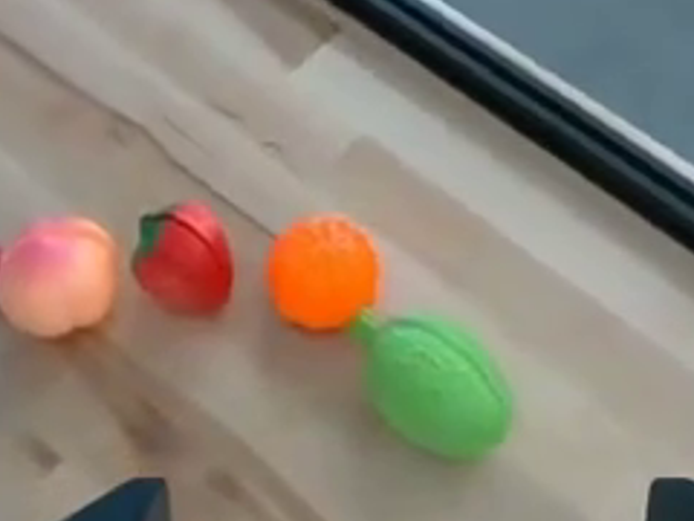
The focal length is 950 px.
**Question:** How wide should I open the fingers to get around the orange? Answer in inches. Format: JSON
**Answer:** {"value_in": 1.9}

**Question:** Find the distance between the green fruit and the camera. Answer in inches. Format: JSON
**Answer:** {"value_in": 15.2}

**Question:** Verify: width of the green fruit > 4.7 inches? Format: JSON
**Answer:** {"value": false}

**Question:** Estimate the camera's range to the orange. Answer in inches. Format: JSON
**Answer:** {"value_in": 16.3}

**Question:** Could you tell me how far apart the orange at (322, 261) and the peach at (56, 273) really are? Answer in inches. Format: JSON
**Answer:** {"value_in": 4.5}

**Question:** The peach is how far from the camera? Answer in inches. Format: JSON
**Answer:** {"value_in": 15.9}

